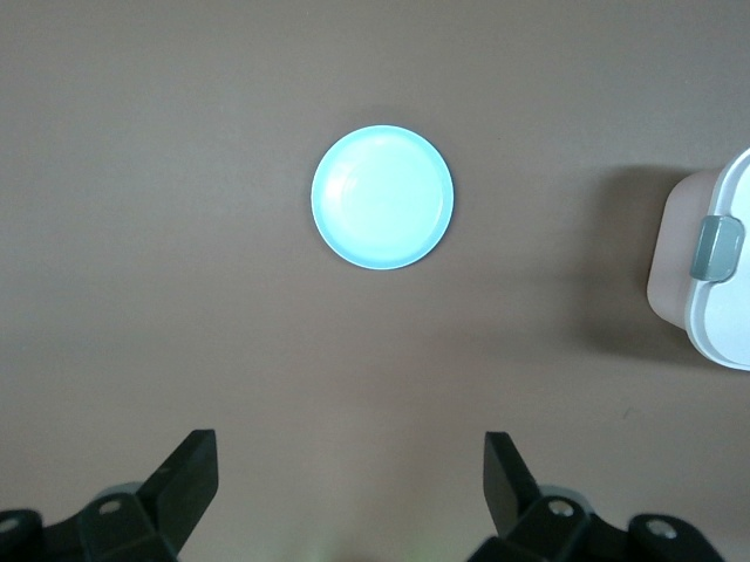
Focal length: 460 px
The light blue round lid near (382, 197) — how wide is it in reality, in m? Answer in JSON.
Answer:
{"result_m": 0.185}
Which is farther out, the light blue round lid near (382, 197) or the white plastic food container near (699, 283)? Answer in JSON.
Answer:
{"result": "light blue round lid"}
